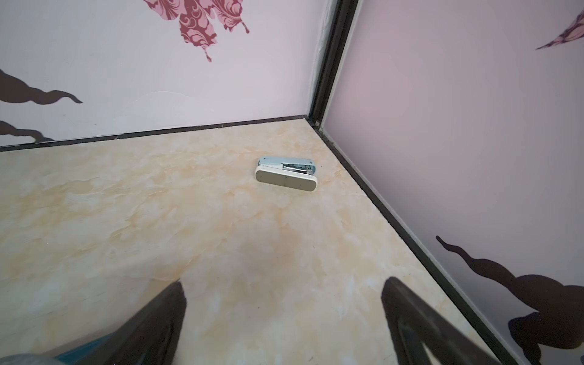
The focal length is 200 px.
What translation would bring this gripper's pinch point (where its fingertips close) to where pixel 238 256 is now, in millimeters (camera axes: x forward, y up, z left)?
(171, -46, 60)

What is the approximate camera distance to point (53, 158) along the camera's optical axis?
0.33m

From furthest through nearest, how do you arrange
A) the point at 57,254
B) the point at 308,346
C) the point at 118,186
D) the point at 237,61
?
the point at 237,61, the point at 118,186, the point at 57,254, the point at 308,346

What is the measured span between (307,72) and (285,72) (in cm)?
6.1

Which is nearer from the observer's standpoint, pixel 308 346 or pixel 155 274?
pixel 308 346

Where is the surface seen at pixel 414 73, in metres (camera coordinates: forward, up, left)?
(0.339, 0.159, -0.216)

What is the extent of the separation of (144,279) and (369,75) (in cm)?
48.6

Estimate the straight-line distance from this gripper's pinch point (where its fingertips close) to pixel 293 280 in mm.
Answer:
176

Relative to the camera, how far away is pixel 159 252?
255mm

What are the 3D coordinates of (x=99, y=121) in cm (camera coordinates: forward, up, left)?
(38.4, 9.6, 34.8)

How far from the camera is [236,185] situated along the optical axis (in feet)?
1.14

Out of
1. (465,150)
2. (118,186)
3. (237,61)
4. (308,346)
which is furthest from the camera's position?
(237,61)

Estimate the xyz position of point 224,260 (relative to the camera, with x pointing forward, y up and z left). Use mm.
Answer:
(260, -100, 76)

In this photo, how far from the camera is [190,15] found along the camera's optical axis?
13.88 inches

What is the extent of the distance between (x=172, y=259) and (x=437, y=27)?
0.47 meters

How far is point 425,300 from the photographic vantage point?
0.26 meters

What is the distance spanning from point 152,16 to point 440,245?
588mm

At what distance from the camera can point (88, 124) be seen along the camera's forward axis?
379mm

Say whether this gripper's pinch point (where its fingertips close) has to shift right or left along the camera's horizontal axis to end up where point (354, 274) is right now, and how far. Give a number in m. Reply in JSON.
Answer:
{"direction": "right", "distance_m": 0.093}

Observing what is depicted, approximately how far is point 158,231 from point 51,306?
10.9 centimetres

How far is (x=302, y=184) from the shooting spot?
0.35m

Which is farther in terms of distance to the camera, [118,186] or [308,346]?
[118,186]

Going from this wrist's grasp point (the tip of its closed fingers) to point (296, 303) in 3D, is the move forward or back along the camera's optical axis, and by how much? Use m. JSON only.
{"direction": "forward", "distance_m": 0.145}

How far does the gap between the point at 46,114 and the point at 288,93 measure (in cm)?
45.5

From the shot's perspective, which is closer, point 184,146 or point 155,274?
point 155,274

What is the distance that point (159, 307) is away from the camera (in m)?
0.08

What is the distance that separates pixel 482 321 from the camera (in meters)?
0.28
